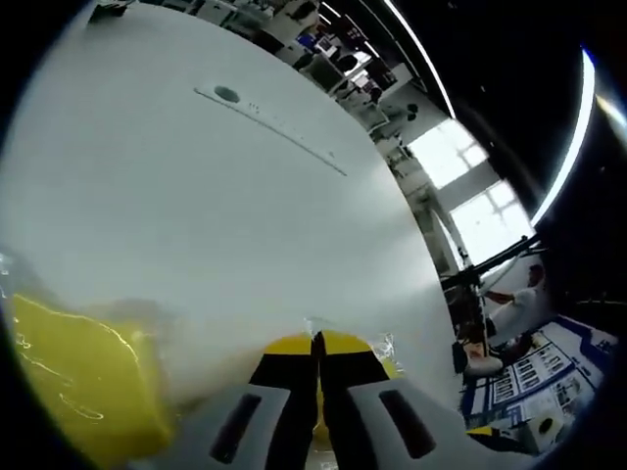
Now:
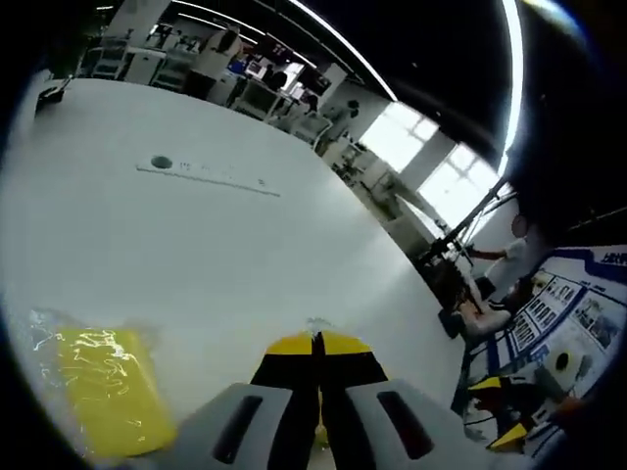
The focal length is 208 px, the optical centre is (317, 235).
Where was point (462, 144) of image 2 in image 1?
[506, 182]
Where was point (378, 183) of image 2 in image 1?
[415, 193]
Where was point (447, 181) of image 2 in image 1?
[480, 213]
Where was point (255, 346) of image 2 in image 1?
hidden
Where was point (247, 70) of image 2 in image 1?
[316, 45]
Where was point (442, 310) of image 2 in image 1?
[457, 342]
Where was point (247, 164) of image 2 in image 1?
[315, 130]
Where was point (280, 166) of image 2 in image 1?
[345, 144]
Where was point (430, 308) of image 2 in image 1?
[444, 334]
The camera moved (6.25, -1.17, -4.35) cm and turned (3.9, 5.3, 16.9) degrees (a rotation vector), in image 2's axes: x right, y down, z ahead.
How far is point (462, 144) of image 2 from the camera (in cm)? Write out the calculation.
In image 1: (506, 182)
Lens distortion: too large to triangulate
Estimated depth ~ 356.6 cm
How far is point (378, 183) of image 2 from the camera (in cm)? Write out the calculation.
In image 1: (415, 193)
Lens distortion: too large to triangulate
Estimated depth ~ 476.0 cm
